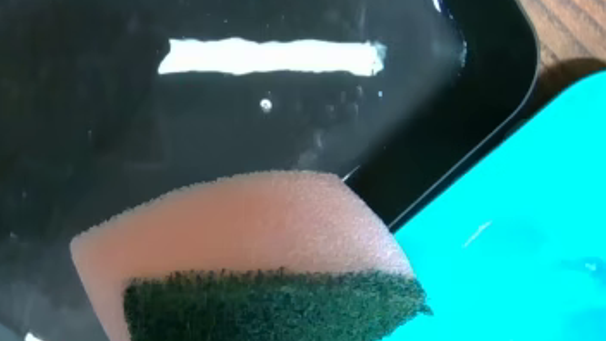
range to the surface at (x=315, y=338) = 7.3 cm
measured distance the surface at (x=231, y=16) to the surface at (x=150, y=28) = 3.3 cm
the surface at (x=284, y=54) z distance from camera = 24.0 cm
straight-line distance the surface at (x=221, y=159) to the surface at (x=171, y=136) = 2.4 cm
